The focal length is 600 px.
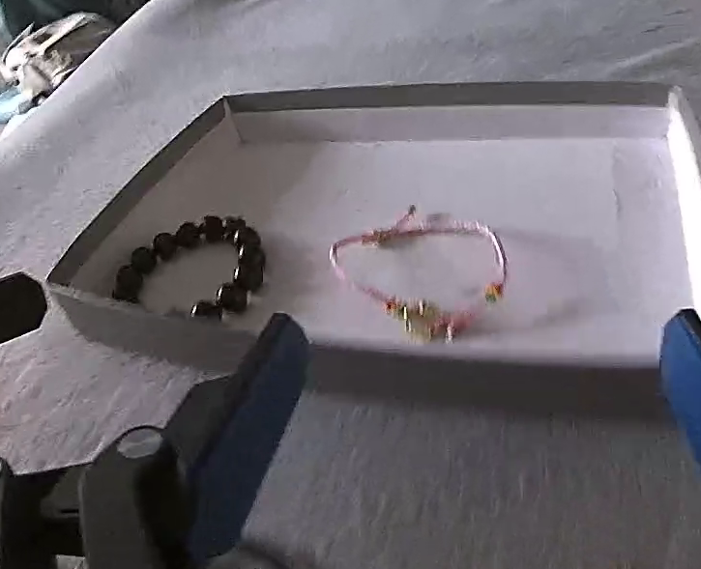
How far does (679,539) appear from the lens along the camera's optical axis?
15.3cm

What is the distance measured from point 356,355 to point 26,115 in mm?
521

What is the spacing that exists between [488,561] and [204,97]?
0.431 metres

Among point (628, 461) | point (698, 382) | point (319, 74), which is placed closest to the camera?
point (698, 382)

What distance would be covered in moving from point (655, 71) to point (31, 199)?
0.477 meters

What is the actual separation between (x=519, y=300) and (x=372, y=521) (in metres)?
0.110

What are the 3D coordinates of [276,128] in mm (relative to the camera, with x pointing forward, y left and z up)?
(384, 51, 100)

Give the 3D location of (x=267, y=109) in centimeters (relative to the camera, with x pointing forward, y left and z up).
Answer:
(37.7, 5.7, 11.2)

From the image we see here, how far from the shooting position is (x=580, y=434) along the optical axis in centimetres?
19.1

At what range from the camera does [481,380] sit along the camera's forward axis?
7.50 inches

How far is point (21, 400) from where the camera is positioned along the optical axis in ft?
0.870

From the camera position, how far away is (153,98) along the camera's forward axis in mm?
504

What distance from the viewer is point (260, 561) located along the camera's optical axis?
185 millimetres

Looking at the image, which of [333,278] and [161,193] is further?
[161,193]

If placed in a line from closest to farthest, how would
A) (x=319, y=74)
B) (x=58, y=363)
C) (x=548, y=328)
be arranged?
1. (x=548, y=328)
2. (x=58, y=363)
3. (x=319, y=74)

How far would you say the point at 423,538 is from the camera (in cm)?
18.0

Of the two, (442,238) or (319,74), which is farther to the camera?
(319,74)

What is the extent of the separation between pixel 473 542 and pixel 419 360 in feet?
0.204

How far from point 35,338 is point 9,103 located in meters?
1.638

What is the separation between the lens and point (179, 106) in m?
0.478

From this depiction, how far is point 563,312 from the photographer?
231 mm

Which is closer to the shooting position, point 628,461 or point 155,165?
point 628,461

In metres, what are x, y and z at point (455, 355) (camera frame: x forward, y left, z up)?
(0.185, -0.032, -0.022)
